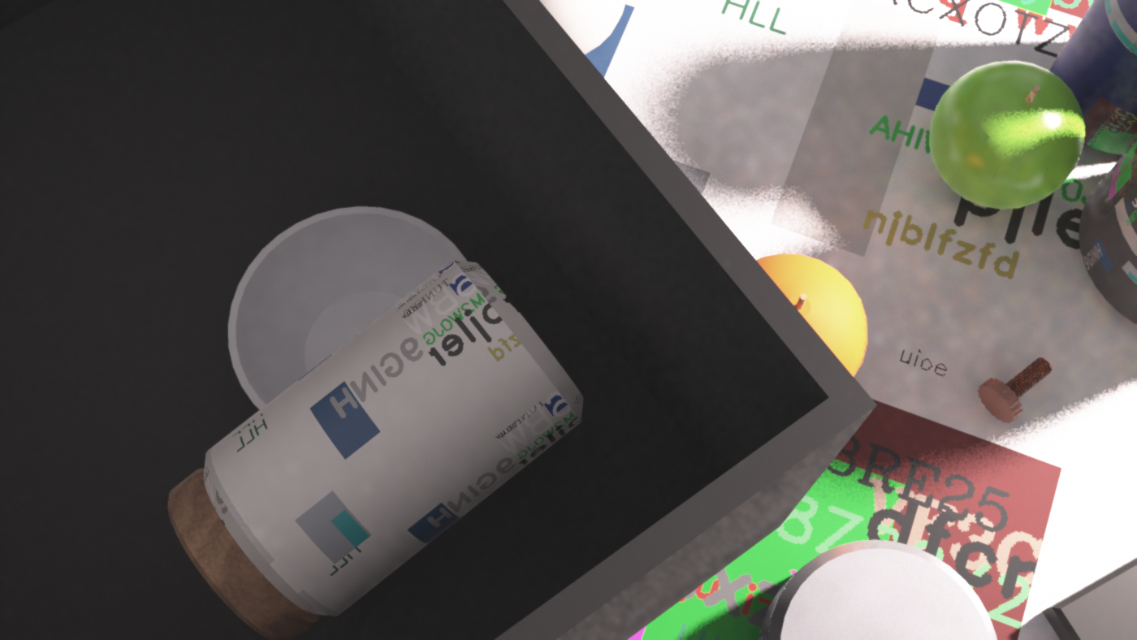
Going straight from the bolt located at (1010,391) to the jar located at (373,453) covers 26.3 centimeters.
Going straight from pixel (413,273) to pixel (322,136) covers 8.5 centimeters.
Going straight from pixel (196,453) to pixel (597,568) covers 24.2 centimeters.
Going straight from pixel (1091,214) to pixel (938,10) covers 12.6 centimeters.
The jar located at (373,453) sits 41.0 centimeters from the camera.
